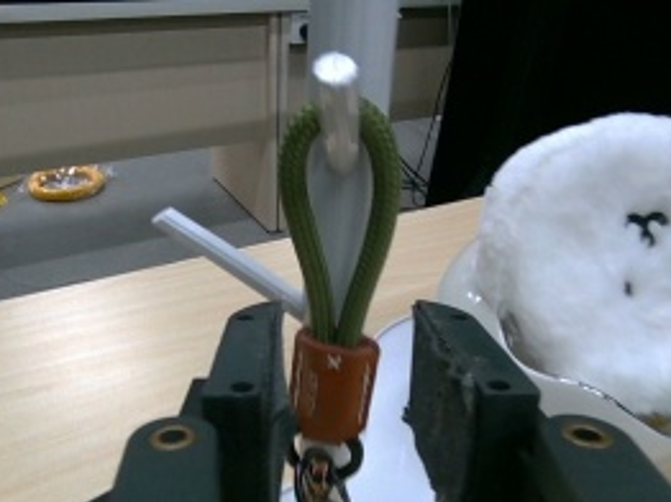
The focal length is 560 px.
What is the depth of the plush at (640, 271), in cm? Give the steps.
True size ~ 12.6 cm
Edge pixels: (640, 113), (640, 413)
Size in the image = 413 - 113 = 300 px
Depth = focal length * true size / size in the image = 560 * 12.6 / 300 = 23.5 cm
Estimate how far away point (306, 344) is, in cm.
15.9
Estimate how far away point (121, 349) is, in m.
0.369
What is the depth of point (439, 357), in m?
0.090
